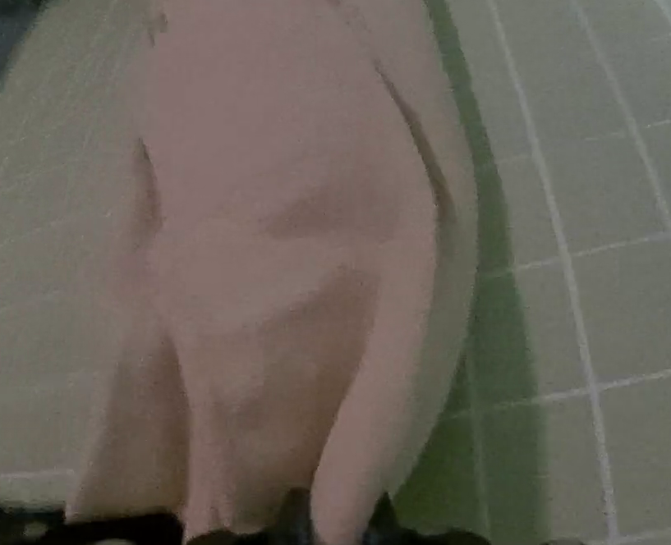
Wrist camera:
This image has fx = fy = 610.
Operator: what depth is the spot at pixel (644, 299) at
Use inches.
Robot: 7 inches.
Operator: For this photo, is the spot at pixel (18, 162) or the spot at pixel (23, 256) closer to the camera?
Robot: The spot at pixel (23, 256).
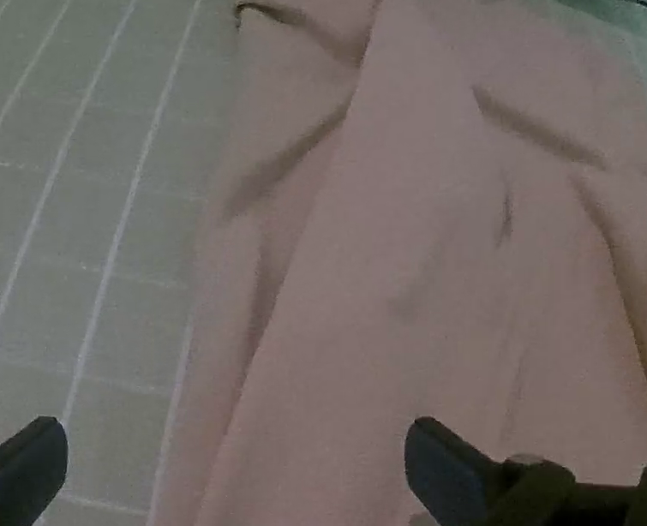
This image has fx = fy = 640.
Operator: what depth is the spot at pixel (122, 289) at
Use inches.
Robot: 10 inches.
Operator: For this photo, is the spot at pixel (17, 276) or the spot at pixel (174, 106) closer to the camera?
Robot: The spot at pixel (17, 276).
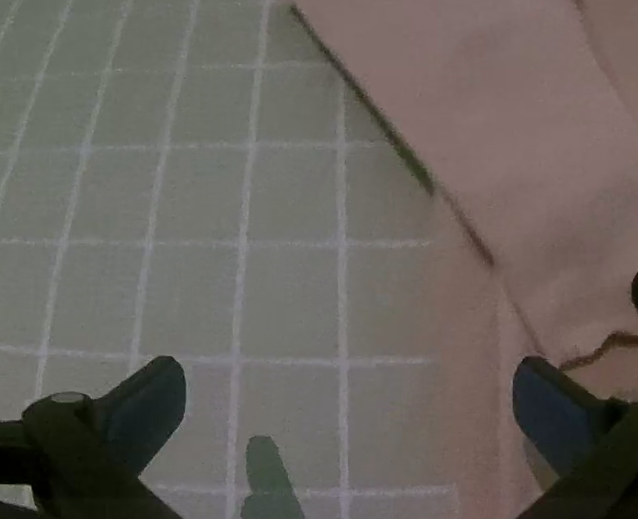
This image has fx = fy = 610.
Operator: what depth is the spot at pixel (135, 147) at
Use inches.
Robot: 11 inches.
